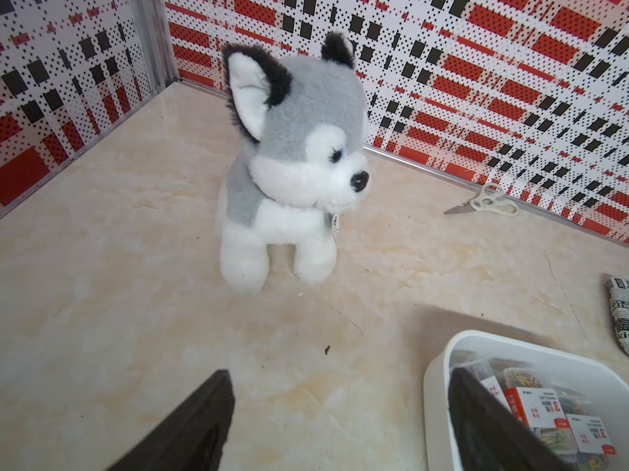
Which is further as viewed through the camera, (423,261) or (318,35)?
(318,35)

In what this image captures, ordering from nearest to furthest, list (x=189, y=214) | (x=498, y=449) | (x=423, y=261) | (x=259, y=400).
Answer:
1. (x=498, y=449)
2. (x=259, y=400)
3. (x=189, y=214)
4. (x=423, y=261)

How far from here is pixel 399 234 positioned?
0.414 metres

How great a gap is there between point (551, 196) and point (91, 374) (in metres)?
0.835

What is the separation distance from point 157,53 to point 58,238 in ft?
1.161

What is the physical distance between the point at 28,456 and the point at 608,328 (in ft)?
2.342

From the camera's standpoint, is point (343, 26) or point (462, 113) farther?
point (462, 113)

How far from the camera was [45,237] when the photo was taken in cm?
31.0

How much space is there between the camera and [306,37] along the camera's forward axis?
457 mm

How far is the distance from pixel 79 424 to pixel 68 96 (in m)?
0.392

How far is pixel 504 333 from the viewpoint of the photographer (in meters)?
0.349

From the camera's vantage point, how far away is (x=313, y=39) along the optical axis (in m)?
0.457

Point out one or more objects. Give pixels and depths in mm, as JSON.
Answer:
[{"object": "storage box", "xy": [438, 407], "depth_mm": 237}, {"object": "plush dog", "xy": [296, 172], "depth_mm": 199}]

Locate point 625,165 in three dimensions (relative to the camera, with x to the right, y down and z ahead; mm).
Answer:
(628, -134, 476)

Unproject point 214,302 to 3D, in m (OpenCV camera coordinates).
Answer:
(-0.108, 0.069, 0.303)

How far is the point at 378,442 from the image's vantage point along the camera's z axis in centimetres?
25.5

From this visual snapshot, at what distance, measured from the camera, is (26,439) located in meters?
0.223

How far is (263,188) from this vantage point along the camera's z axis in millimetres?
223
